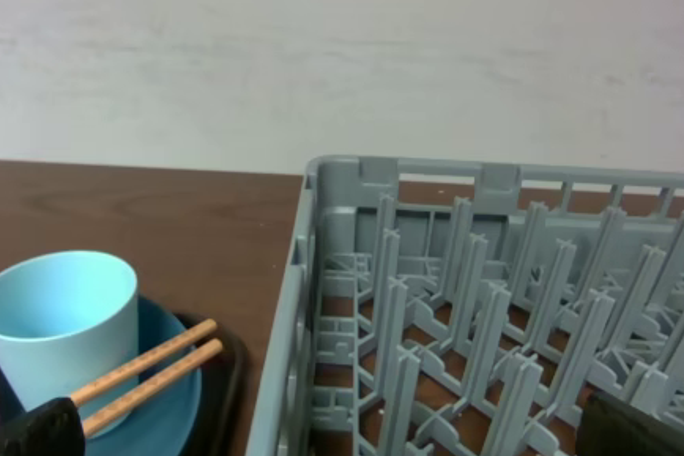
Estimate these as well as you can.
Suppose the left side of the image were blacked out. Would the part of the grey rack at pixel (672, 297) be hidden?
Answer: no
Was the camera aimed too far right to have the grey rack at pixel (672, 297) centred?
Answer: no
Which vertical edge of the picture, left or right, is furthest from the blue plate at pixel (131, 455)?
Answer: right
